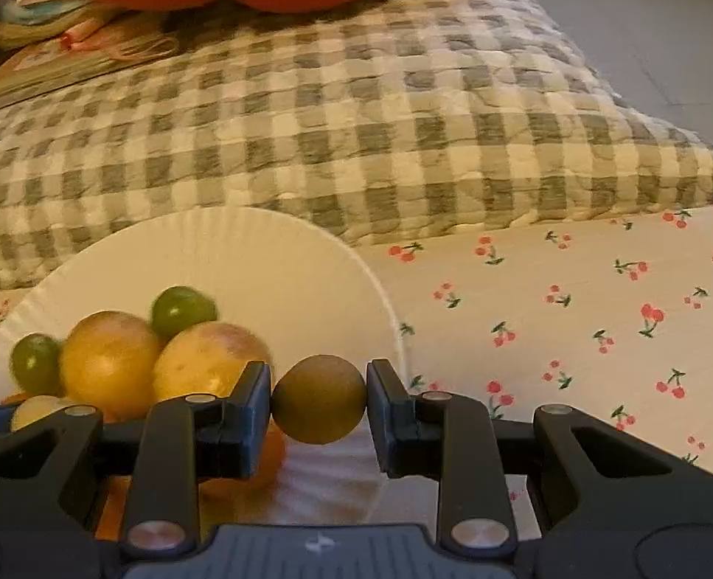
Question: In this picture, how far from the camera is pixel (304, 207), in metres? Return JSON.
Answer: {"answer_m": 0.288}

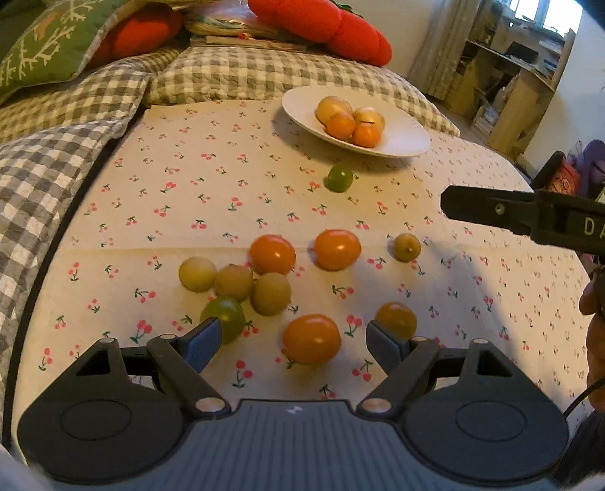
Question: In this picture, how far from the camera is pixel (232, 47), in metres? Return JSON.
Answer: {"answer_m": 0.434}

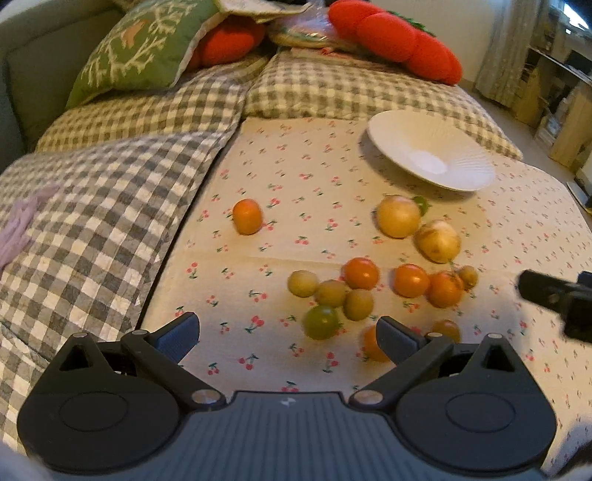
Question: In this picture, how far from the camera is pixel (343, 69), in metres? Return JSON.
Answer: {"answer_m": 0.475}

